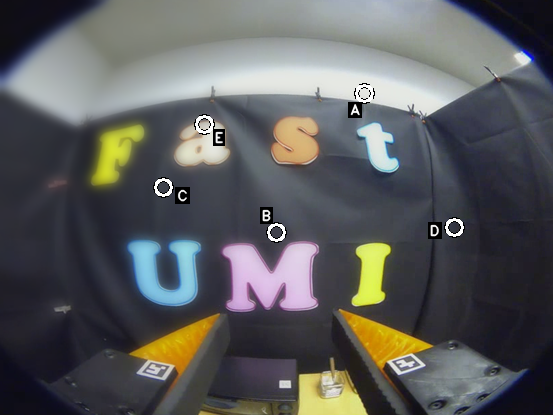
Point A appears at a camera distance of 94.1 centimetres.
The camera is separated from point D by 68.9 centimetres.
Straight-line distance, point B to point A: 94.7 centimetres.
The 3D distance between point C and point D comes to 120.7 centimetres.
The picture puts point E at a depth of 77.9 centimetres.
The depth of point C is 74.7 centimetres.
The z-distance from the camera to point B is 74.8 centimetres.
